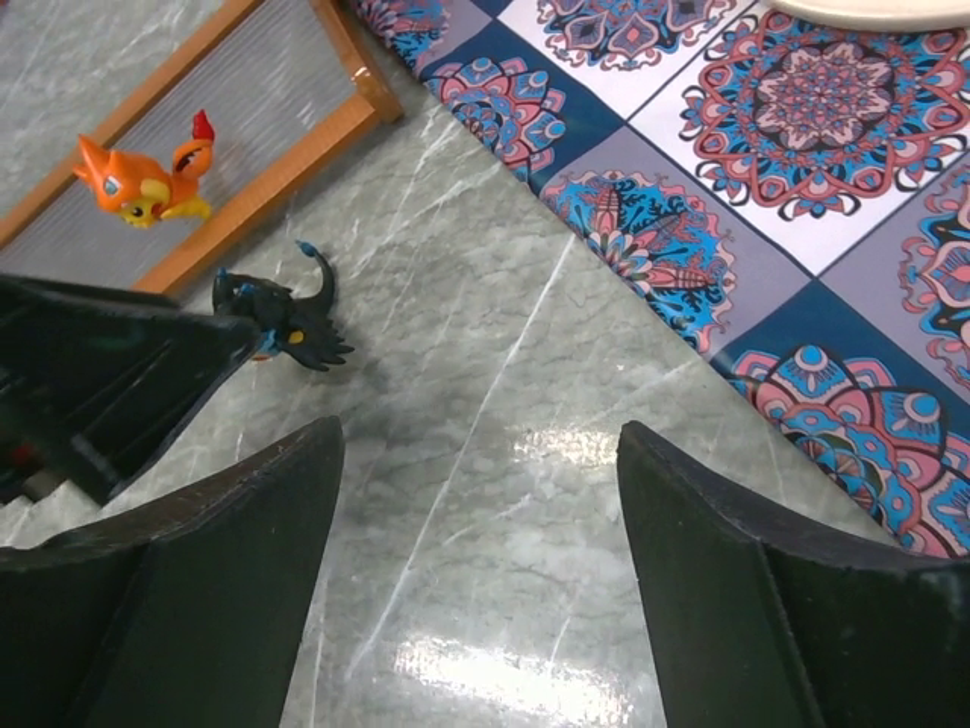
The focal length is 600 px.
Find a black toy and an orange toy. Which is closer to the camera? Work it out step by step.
Black toy: at (297, 326), depth ~ 29.2 cm
Orange toy: at (132, 188), depth ~ 32.2 cm
Depths: 29.2 < 32.2
Closer: black toy
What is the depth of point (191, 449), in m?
0.347
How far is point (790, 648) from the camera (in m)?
0.060
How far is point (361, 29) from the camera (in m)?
0.382
